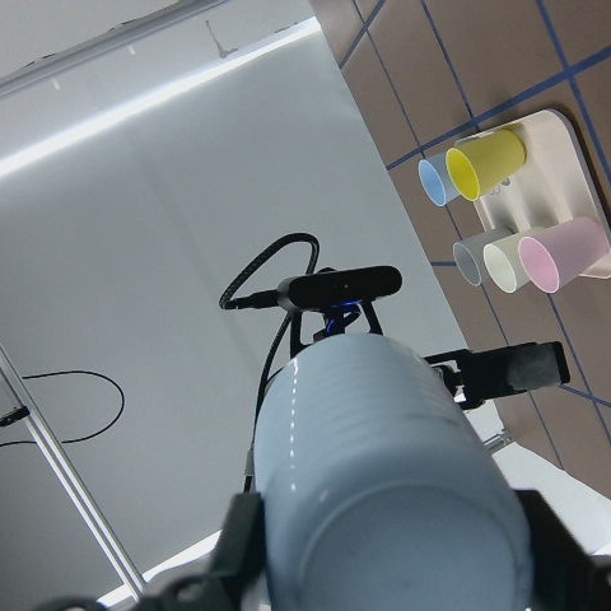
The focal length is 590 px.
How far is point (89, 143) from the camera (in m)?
2.211
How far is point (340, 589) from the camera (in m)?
0.118
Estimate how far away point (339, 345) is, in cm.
18.0
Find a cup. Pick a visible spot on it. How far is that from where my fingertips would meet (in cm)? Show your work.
Where the fingertips would meet: at (386, 518), depth ≈ 16.0 cm
Cup: at (480, 162), depth ≈ 76.8 cm
Forward = object depth - fingertip depth = 76.8 - 16.0 = 60.8 cm
Right of the fingertips ≈ 16.7 cm
Down from the fingertips ≈ -24.3 cm
Straight-line distance = √(forward² + right² + down²) = √(60.8² + 16.7² + (-24.3)²) = 67.6 cm
